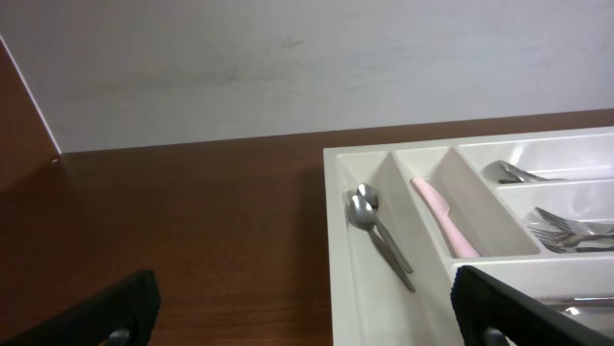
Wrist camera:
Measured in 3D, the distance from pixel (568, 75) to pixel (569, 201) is 14.4 inches.
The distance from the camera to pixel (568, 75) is 22.1 inches.
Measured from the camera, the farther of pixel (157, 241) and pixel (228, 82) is pixel (228, 82).
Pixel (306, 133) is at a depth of 24.9 inches.
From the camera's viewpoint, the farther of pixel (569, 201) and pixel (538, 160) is pixel (538, 160).
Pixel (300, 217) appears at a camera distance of 15.7 inches.
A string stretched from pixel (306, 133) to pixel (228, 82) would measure 7.0 inches.
